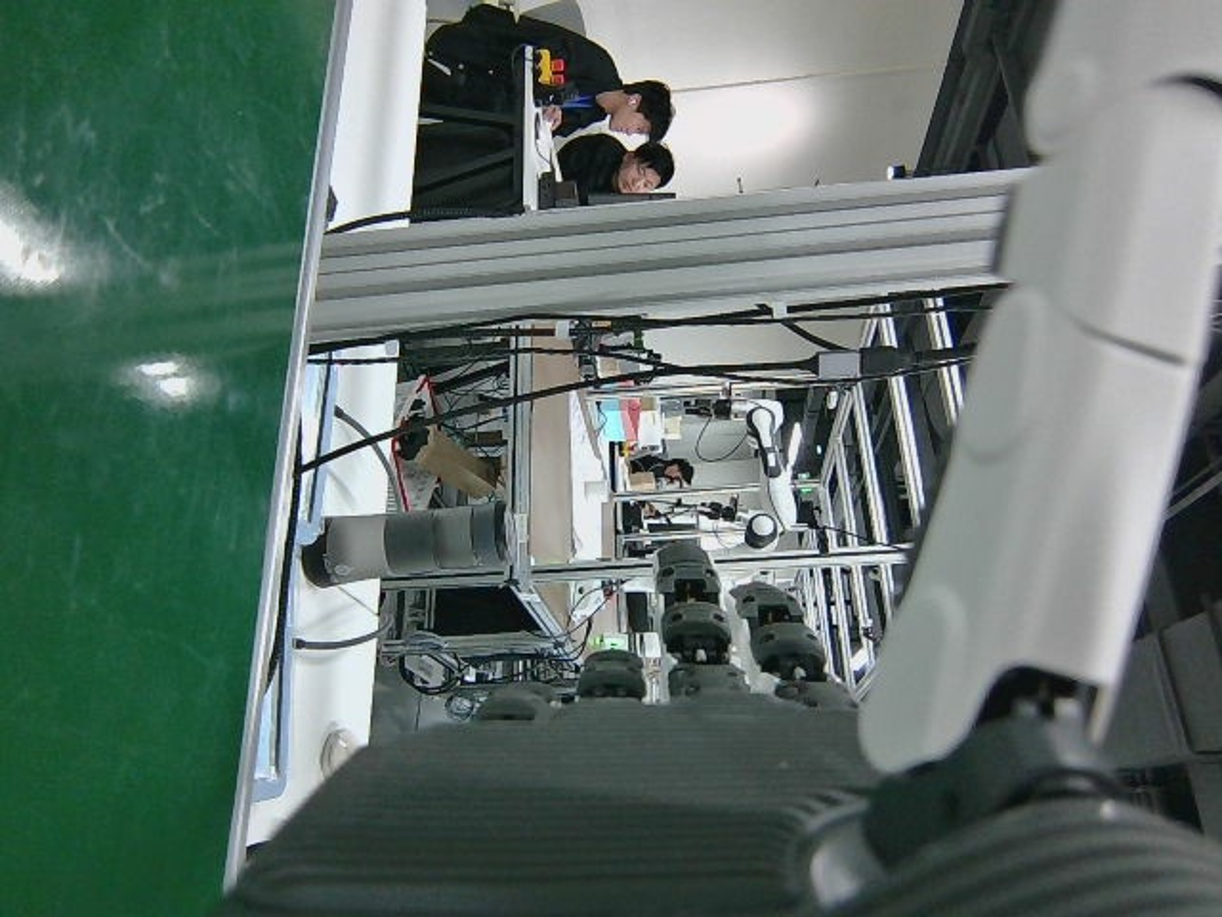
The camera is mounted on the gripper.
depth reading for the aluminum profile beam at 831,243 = 50 cm
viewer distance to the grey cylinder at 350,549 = 95 cm
